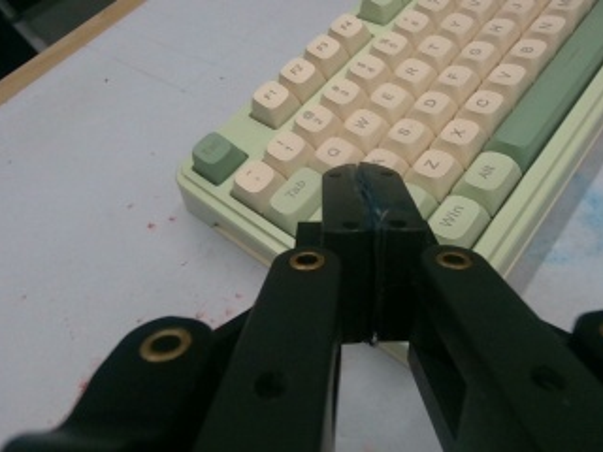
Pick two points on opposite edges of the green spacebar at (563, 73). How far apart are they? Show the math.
True size ≈ 1.6 cm
Endpoints: (551, 64), (583, 88)
Apparent size = √((583 − 551)² + (88 − 64)²) = 40 px
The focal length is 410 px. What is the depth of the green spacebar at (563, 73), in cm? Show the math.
Distance from the camera = focal length × true size / apparent size = 410 × 1.6 / 40 = 16.4 cm
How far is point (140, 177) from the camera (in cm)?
23.8
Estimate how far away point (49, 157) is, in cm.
27.1
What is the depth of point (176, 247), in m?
0.202
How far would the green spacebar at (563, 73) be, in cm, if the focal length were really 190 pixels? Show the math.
Distance from the camera = focal length × true size / apparent size = 190 × 1.6 / 40 = 7.6 cm
